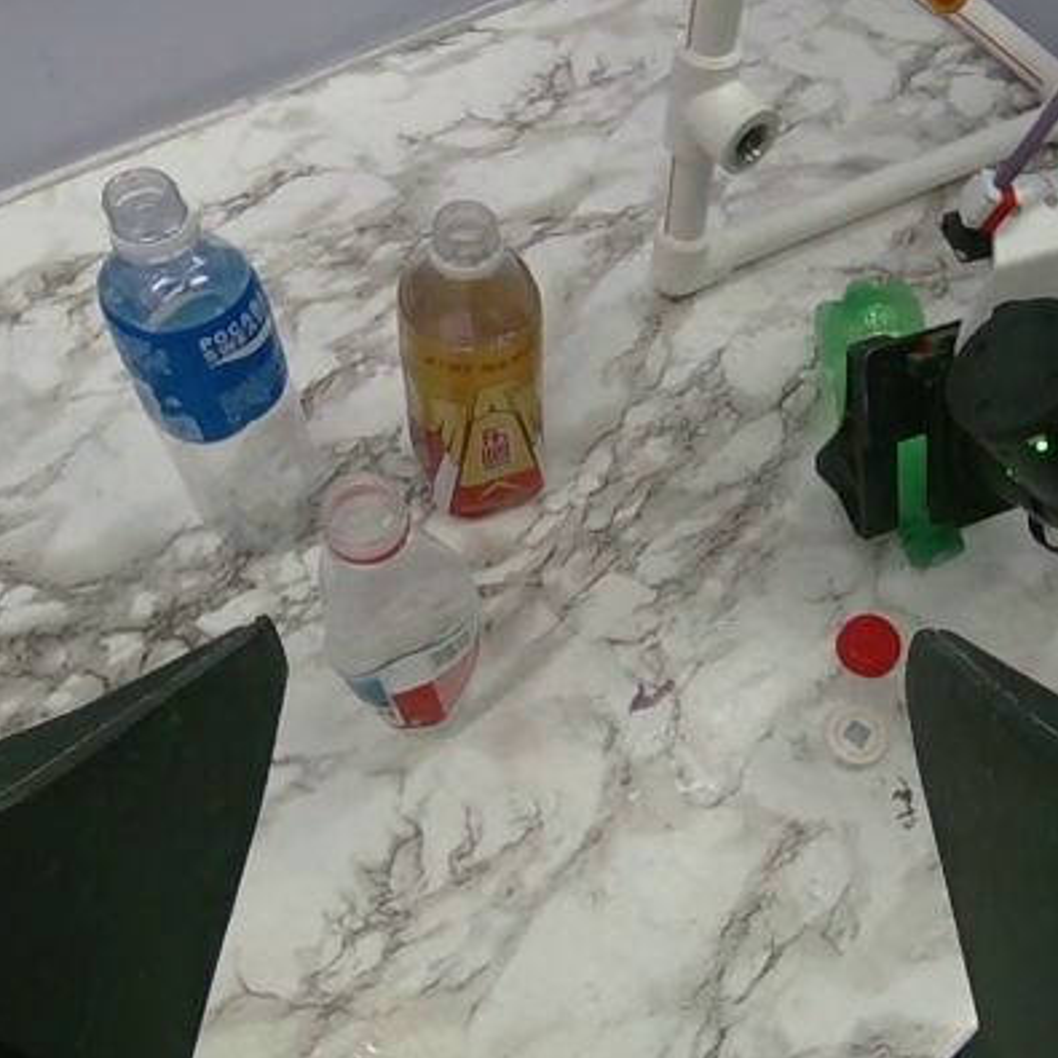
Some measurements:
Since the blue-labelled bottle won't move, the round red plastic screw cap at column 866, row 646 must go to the left in the image to meet it.
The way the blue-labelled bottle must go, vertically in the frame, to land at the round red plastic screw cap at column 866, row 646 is down.
